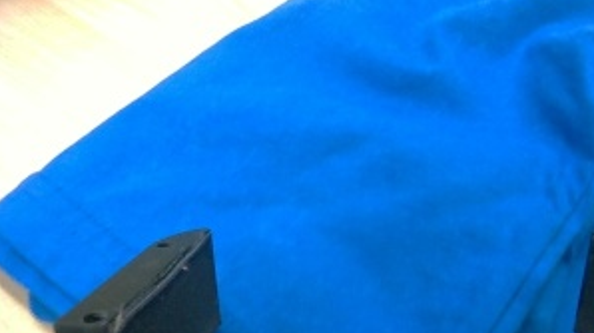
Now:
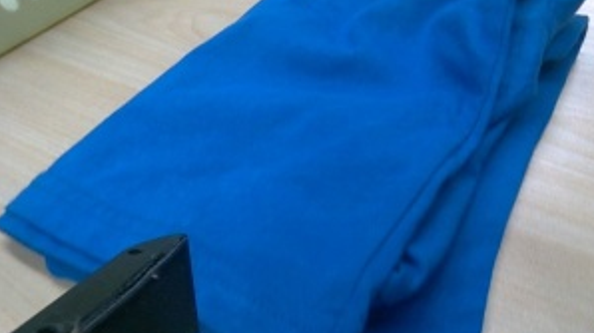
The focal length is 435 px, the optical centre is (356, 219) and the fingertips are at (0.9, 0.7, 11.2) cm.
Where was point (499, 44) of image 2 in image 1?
out of view
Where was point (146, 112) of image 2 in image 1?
[165, 111]
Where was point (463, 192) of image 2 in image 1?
[556, 290]
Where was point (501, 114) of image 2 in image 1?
out of view
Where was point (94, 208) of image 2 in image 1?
[94, 237]
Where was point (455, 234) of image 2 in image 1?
out of view
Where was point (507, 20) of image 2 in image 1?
out of view
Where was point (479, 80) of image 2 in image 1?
[593, 142]
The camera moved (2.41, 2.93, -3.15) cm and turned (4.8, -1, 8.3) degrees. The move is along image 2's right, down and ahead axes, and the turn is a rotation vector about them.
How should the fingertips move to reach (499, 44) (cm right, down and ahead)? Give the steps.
Match in image 1: out of view, so can't triangulate
Depth by eye ~ 16.2 cm
Right of the camera = (x - centre x) * depth / focal length = (499 - 356) * 16.2 / 435 = 5.3 cm
Down from the camera = (y - centre y) * depth / focal length = (44 - 219) * 16.2 / 435 = -6.5 cm
From the fingertips = (right, down, depth) - fingertips = (5.3, -6.5, 16.2) - (0.9, 0.7, 11.2) = (4.4, -7.2, 5.0) cm
Between the fingers? no
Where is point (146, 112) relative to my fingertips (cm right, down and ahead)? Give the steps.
Match in image 1: (165, 111)
Lens distortion: small
With the camera's turn undone = (165, 111) rotated by (-4.8, 1, -8.3) degrees = (166, 177)
Shift in y = 177 - 112 = 65 px
Pixels from centre = 177 - 219 = -42 px
Depth = (focal length * move down - pixels from centre * move ahead) / shift = (435 * 2.93 - (-42) * (-3.15)) / 65 = (1274.55 - 132.3) / 65 = 1142.25 / 65 = 17.6 cm
Right of the camera = (x - centre x) * depth / focal length = (146 - 356) * 17.6 / 435 = -8.5 cm
Down from the camera = (y - centre y) * depth / focal length = (112 - 219) * 17.6 / 435 = -4.3 cm
From the fingertips = (right, down, depth) - fingertips = (-8.5, -4.3, 17.6) - (0.9, 0.7, 11.2) = (-9.4, -5.0, 6.4) cm
Between the fingers? no
